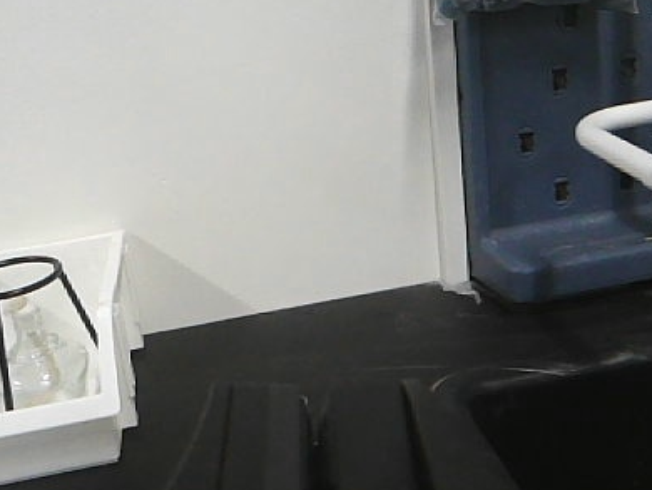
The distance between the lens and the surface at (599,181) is 83.1 cm.
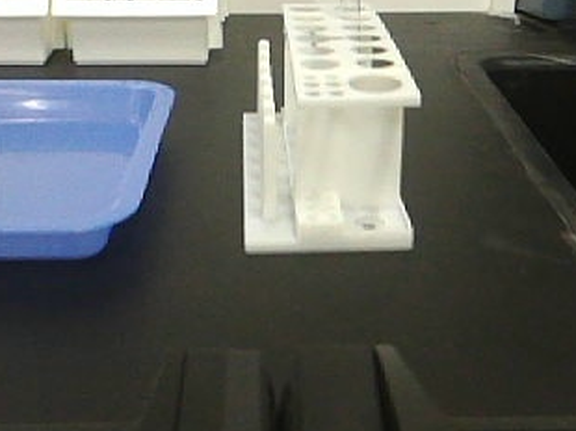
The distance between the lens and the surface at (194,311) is 48.4 cm.
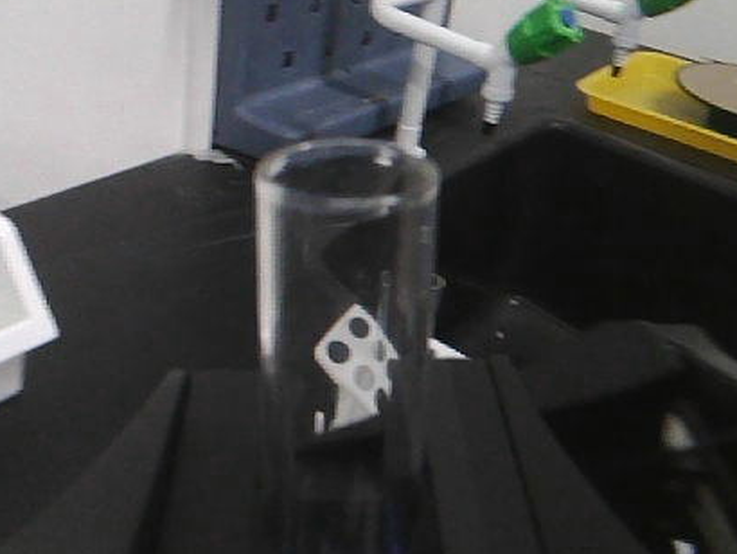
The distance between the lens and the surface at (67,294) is 67.8 cm.
